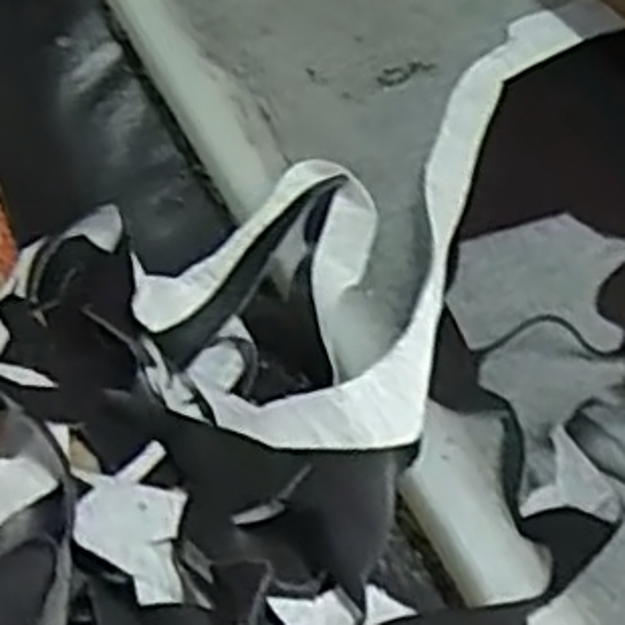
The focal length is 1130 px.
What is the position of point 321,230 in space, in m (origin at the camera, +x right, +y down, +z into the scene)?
(0.005, -0.048, 0.664)

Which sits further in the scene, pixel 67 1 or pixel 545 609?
pixel 67 1

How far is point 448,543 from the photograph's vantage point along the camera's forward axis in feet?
1.803

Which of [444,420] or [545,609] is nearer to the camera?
[545,609]

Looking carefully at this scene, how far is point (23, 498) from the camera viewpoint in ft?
1.636

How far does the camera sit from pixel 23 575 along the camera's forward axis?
496mm

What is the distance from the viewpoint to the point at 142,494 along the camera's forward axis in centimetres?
55.6

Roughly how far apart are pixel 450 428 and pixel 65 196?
31.8 centimetres

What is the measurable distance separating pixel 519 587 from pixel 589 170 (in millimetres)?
289

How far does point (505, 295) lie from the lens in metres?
0.645

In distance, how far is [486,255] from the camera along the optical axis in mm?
665

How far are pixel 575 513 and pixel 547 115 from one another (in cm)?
32.2

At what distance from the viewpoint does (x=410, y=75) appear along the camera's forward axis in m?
0.774

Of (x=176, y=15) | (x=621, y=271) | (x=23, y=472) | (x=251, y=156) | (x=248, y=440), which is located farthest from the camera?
(x=176, y=15)

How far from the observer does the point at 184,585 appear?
21.02 inches

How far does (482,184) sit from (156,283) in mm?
210

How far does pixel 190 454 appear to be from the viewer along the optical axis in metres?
0.579

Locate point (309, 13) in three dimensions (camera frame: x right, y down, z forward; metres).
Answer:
(-0.002, -0.223, 0.826)

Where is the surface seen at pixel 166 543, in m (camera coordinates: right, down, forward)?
(-0.069, 0.108, 0.544)

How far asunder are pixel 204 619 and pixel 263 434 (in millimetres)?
103

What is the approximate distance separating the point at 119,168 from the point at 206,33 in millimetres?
124

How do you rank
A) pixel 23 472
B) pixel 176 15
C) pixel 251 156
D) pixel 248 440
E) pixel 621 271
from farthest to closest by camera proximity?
pixel 176 15 → pixel 251 156 → pixel 621 271 → pixel 248 440 → pixel 23 472

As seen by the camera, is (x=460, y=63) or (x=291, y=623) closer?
(x=291, y=623)
